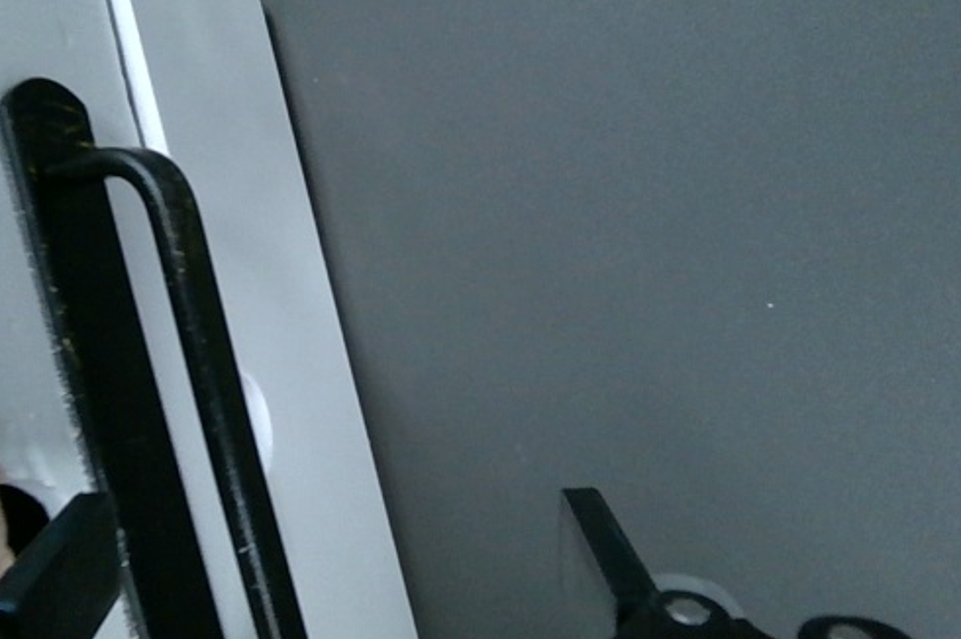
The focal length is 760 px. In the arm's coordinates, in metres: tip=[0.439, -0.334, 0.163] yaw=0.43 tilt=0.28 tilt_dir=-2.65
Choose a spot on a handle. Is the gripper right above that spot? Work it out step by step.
Handle: pixel (224, 416)
Where the gripper would land: (475, 357)
Offset right in the picture ≈ -0.033 m
Offset up in the picture ≈ 0.022 m (measured parallel to the ground, though from here the point appears below the landing spot)
Picture right, in the arm's axes = (cos(yaw), sin(yaw)) = (cos(0.43), sin(0.43)) = (0.909, 0.417)
Picture up, in the arm's axes = (-sin(yaw), cos(yaw)) = (-0.417, 0.909)
Move = offset right × picture right + offset up × picture up = -0.033 × (0.909, 0.417) + 0.022 × (-0.417, 0.909) = (-0.039, 0.006) m
Target = tip + move = (0.439, -0.334) + (-0.039, 0.006) = (0.400, -0.328) m
Length of the move = √((-0.039)² + 0.006²) = 0.039 m
Lined up (within 0.02 m)? 0.039 ≥ 0.02, so no
